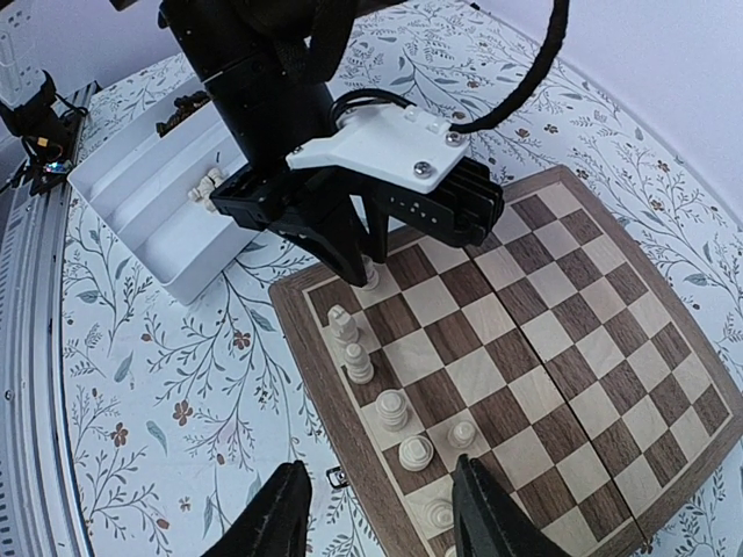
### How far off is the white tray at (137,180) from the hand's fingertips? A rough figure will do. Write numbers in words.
Four hundred twenty-six millimetres

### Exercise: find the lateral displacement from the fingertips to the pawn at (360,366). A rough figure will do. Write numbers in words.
Left by nine millimetres

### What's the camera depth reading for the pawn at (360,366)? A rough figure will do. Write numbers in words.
Two hundred thirty-nine millimetres

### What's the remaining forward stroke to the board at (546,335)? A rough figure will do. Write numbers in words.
One hundred forty-six millimetres

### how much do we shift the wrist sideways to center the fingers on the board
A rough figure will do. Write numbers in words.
Right by one hundred seventeen millimetres

